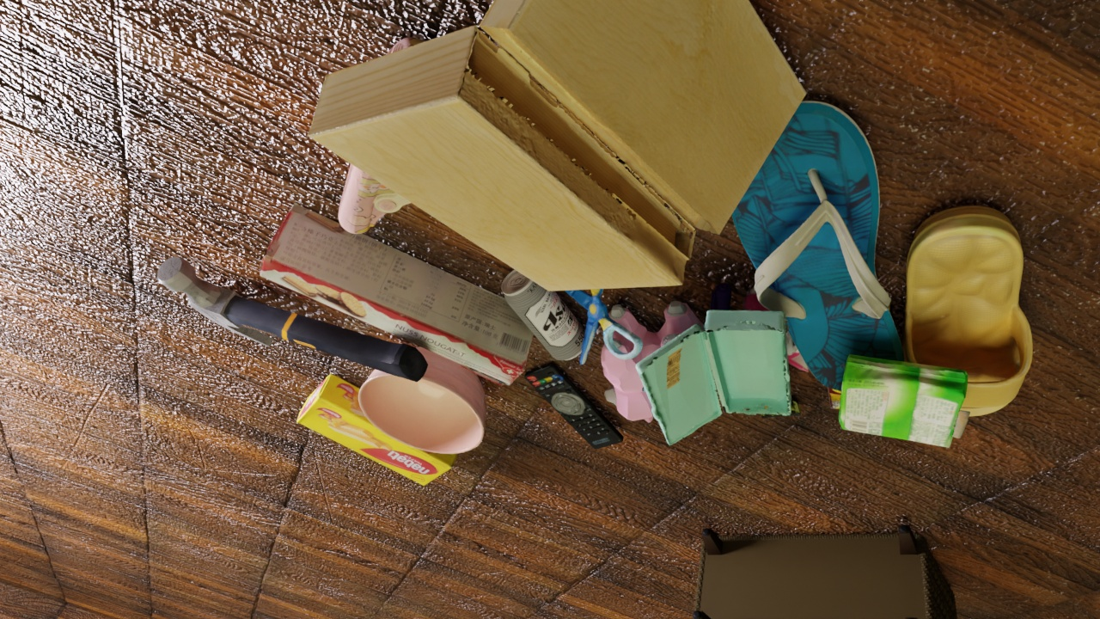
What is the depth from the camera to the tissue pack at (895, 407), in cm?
67.9
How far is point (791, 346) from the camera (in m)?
0.72
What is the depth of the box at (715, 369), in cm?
73.1
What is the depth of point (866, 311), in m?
0.74
